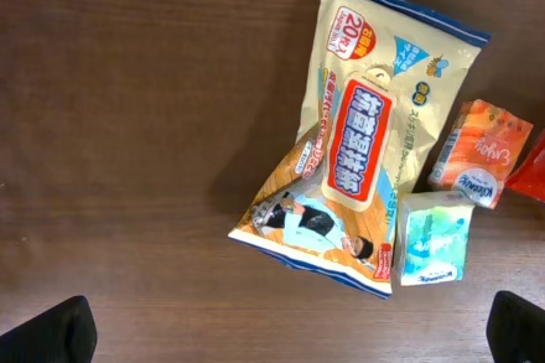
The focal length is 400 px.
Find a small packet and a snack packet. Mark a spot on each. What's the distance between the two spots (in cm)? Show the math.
Small packet: pixel (487, 136), depth ≈ 31.5 cm
Snack packet: pixel (394, 55), depth ≈ 30.2 cm
Gap across the image ≈ 9.7 cm
Depth gap = 31.5 − 30.2 = 1.3 cm
Straight-line distance = √(gap across the image² + depth gap²) = √(9.7² + 1.3²) = 9.8 cm
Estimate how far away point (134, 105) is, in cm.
31.8
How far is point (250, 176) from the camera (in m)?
0.331
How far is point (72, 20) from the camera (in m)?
0.309
